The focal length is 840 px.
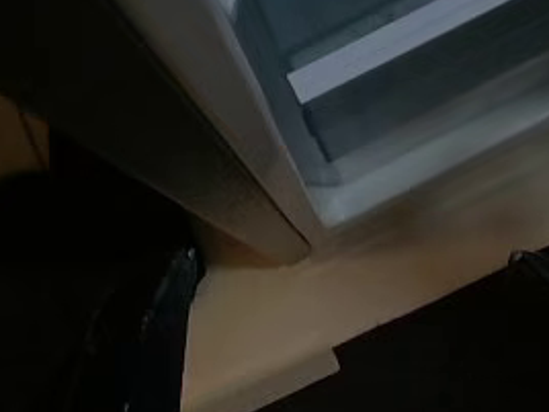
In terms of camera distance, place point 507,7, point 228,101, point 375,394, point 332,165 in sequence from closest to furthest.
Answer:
point 228,101 → point 507,7 → point 332,165 → point 375,394

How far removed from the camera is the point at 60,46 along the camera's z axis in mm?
121

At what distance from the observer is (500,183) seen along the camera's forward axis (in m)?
0.576

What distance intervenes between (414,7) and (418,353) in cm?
33.5

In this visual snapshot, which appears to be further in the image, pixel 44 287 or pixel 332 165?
pixel 44 287

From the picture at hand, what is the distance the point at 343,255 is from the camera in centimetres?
58.2

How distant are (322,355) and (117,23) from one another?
47.2 centimetres

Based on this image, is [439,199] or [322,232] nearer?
[322,232]

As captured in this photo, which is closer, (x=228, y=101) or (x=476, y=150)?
(x=228, y=101)

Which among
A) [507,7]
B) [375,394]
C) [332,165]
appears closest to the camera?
[507,7]

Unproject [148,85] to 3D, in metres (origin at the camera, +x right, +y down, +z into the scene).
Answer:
(-0.023, -0.022, 0.151)

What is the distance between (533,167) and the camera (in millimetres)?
575

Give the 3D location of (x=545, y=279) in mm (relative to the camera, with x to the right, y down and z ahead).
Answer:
(33, 9, 99)

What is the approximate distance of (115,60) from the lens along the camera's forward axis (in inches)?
5.30

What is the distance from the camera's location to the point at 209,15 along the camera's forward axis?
0.472ft

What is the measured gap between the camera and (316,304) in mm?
580

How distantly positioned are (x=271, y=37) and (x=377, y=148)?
0.558 ft

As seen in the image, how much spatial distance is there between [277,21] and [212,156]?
0.099 meters

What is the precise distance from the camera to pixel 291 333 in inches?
22.80

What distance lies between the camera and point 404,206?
58.3cm

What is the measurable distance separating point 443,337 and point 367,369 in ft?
0.185

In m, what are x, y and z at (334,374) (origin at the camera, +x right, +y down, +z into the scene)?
(0.042, 0.115, 0.572)

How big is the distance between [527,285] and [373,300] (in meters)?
0.478
